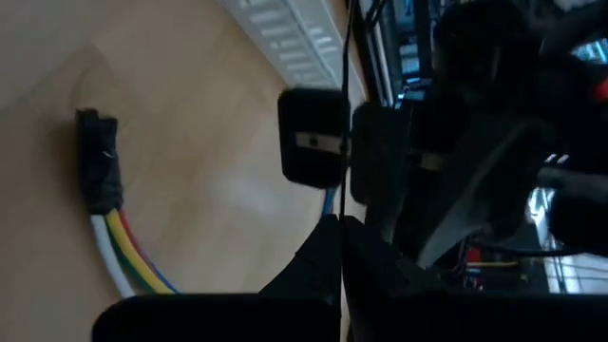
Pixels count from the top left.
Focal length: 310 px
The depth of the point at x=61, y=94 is 12.3 cm.
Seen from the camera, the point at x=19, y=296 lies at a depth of 11.2 cm.
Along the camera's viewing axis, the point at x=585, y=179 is 13.9 cm out.
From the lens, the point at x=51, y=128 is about 12.0 cm away.
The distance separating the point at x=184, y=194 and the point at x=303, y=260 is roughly 13.8 cm.
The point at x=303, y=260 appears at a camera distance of 6.8 cm.
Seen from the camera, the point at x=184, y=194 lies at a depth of 18.5 cm.
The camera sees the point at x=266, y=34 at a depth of 23.1 cm.
